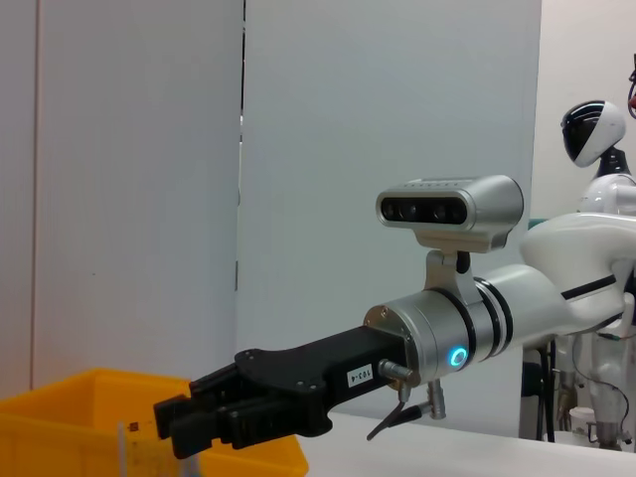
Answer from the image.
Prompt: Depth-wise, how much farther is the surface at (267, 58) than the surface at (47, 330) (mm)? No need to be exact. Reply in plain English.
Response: 331 mm more distance.

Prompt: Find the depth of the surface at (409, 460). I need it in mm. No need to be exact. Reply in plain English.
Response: Looks like 680 mm.

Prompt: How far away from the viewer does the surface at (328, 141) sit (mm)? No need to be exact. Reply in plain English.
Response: That's 834 mm.

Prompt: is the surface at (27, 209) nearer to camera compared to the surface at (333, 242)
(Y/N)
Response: Y

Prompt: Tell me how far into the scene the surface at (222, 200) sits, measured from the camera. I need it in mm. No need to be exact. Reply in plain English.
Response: It's roughly 831 mm from the lens.

